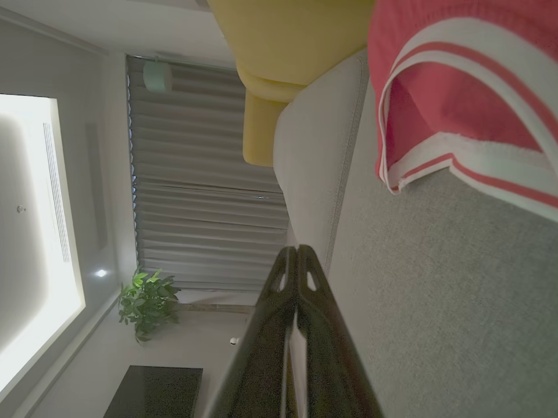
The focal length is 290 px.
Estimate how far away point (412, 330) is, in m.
0.20
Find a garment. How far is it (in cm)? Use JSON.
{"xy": [519, 83], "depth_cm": 9.9}
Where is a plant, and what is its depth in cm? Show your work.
Position in the image: (147, 295)
Edge pixels: (146, 340), (150, 277)
Span in pixels = sqrt((150 - 146)**2 + (340 - 277)**2) = 63 px
True span ~ 70.9 cm
Distance = focal length * true span / span in pixels = 290 * 70.9 / 63 = 326.4 cm
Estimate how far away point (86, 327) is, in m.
3.17
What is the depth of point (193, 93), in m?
3.24
